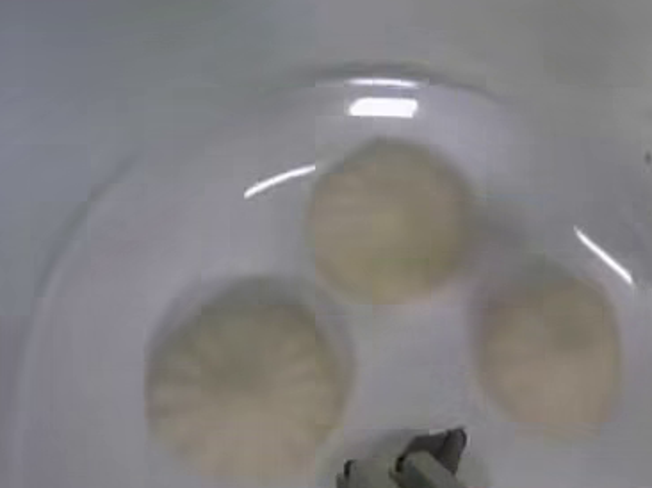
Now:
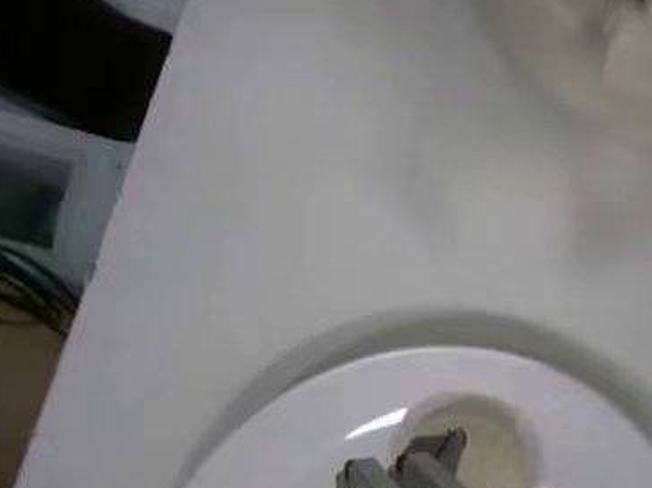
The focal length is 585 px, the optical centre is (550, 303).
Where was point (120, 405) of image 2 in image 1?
out of view
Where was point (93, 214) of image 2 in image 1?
out of view
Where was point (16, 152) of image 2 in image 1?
out of view
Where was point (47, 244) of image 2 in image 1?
out of view
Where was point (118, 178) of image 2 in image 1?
out of view
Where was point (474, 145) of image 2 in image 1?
out of view
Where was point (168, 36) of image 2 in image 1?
out of view
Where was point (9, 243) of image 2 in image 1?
out of view
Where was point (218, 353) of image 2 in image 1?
[50, 124]
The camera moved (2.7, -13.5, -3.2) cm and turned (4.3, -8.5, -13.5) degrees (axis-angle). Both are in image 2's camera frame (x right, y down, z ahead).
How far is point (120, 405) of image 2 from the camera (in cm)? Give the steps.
Match in image 1: out of view, so can't triangulate
Depth ≈ 31.9 cm
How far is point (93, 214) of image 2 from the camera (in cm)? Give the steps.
Match in image 1: out of view, so can't triangulate
Depth ≈ 78.4 cm
